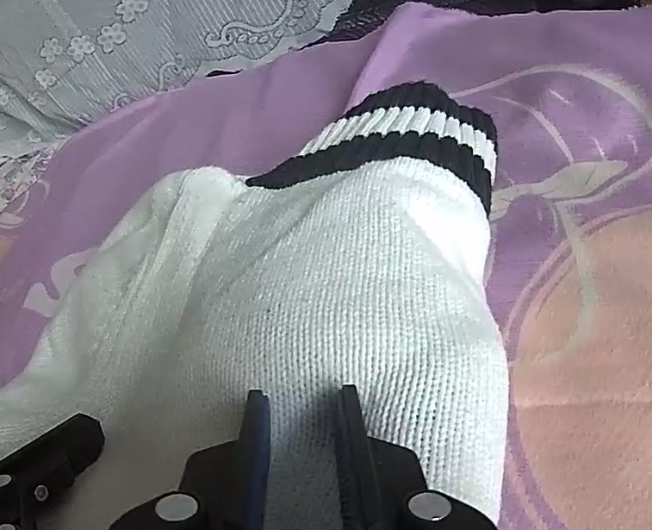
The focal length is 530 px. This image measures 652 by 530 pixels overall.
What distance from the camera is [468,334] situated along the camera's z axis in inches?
5.14

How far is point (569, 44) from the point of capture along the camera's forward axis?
0.265m

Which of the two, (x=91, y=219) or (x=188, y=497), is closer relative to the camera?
(x=188, y=497)

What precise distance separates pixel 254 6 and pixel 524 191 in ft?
1.462

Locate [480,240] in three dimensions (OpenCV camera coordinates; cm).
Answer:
(5.3, -0.9, 17.5)

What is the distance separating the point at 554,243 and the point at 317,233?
9.1 cm

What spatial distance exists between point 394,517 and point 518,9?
0.495 metres

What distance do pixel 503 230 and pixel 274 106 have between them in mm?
245

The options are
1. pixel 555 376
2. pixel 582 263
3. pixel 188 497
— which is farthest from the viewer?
pixel 582 263

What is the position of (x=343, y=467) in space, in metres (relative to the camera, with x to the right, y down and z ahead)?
(0.003, 0.037, 0.092)

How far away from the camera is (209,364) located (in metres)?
0.138

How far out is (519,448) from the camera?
13.6 cm

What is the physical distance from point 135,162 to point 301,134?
16.3cm

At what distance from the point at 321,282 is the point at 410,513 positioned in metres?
0.074

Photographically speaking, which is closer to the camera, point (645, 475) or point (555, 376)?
point (645, 475)

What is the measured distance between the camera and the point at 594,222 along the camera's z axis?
0.580 ft

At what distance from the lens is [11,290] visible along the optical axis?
13.84 inches

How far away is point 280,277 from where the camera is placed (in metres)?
0.145

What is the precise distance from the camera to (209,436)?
4.84 inches

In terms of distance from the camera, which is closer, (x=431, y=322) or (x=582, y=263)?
(x=431, y=322)

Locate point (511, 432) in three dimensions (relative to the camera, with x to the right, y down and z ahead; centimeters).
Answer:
(5.4, 4.8, 14.2)

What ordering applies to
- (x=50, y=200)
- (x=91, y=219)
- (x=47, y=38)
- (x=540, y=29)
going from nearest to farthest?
1. (x=540, y=29)
2. (x=91, y=219)
3. (x=50, y=200)
4. (x=47, y=38)

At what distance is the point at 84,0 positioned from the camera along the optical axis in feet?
1.916
